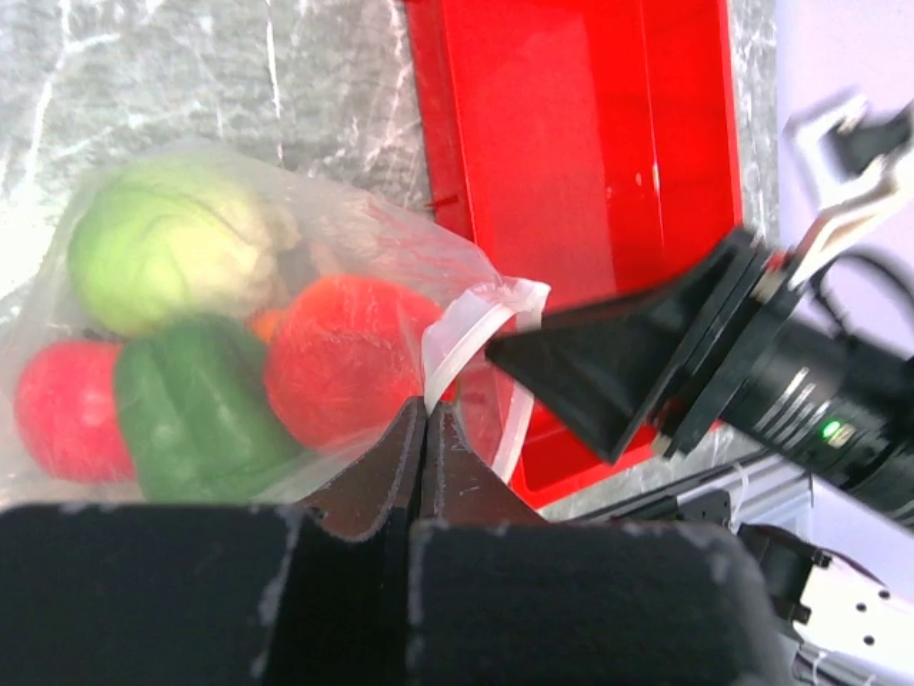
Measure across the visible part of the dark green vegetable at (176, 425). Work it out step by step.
Physical size ~ 6.7 cm
Opposite edges: (129, 447), (262, 388)
Size in the image = sqrt((262 - 129)**2 + (447 - 388)**2) = 145 px
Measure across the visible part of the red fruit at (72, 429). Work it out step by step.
Physical size ~ 6.9 cm
Opposite edges: (62, 341), (78, 481)
Size in the image = sqrt((78 - 62)**2 + (481 - 341)**2) = 141 px
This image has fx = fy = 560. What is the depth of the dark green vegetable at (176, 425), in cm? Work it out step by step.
Distance = focal length * physical size / size in the image = 560 * 6.7 / 145 = 25.9 cm
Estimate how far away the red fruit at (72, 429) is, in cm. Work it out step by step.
Distance = focal length * physical size / size in the image = 560 * 6.9 / 141 = 27.4 cm
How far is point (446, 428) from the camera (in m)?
0.120
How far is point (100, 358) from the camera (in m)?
0.265
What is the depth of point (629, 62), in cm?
51.7
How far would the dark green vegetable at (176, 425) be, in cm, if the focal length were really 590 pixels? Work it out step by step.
Distance = focal length * physical size / size in the image = 590 * 6.7 / 145 = 27.3 cm
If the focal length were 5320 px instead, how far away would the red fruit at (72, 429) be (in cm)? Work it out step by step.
Distance = focal length * physical size / size in the image = 5320 * 6.9 / 141 = 260.3 cm
